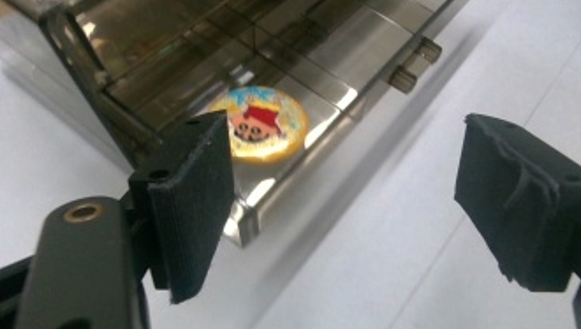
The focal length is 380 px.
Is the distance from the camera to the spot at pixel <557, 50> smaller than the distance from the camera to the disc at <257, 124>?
No
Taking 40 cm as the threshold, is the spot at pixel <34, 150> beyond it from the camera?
No
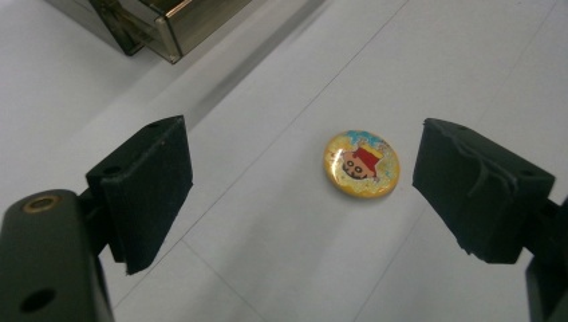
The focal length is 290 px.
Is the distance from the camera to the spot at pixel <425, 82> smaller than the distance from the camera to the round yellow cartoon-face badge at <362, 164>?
No
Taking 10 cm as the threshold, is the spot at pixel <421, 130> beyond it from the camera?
Yes
